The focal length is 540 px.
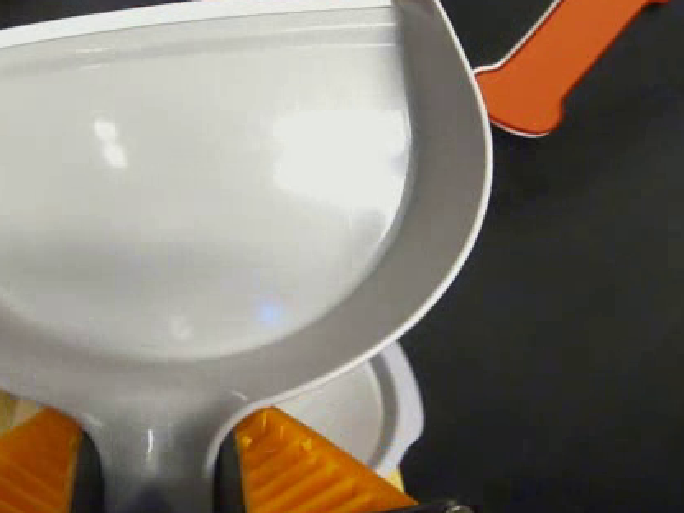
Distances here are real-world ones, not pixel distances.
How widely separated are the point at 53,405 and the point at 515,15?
1.640 ft

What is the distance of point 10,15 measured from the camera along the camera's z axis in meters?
0.353

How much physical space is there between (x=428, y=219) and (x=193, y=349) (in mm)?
86

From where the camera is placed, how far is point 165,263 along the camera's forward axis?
0.162 m

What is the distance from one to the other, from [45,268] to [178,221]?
0.159ft

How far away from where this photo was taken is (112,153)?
160 mm

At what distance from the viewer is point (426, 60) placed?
0.570ft

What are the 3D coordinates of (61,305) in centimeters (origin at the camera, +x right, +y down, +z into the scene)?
(-8.8, 2.1, 15.2)

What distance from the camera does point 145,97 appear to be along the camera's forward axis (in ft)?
0.531

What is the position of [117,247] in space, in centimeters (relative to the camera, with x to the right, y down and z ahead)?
(-7.2, -0.2, 15.9)

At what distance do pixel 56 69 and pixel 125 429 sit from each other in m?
0.139

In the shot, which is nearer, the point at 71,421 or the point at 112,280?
the point at 71,421

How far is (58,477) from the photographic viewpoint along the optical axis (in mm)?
89

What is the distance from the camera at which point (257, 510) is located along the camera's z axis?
9.0cm

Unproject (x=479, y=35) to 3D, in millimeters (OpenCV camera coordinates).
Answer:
(146, -221, 451)

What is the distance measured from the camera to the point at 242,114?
0.169m

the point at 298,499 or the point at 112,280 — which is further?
the point at 112,280

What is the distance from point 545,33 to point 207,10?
41.6cm

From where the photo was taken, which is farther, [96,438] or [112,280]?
[112,280]

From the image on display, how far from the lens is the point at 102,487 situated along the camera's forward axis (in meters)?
0.094

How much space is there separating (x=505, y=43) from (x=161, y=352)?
457mm
